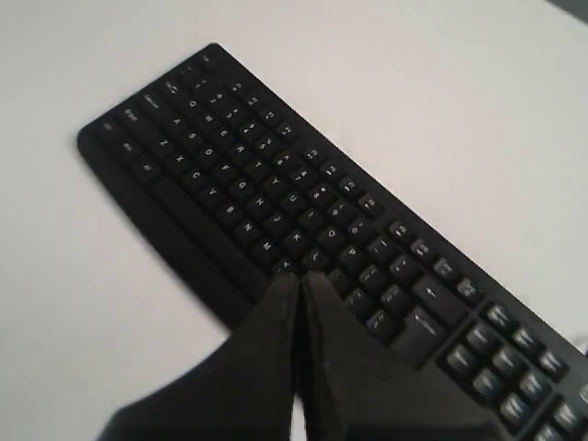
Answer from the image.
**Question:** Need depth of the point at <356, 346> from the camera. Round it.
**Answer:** approximately 8 cm

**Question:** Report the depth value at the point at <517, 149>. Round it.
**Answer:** approximately 36 cm

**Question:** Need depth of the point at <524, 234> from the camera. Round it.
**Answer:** approximately 33 cm

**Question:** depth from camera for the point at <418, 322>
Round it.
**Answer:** approximately 28 cm

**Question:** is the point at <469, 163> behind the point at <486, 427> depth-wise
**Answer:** yes

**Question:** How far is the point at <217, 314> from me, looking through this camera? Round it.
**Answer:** approximately 29 cm

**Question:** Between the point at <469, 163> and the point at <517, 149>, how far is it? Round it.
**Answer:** approximately 4 cm

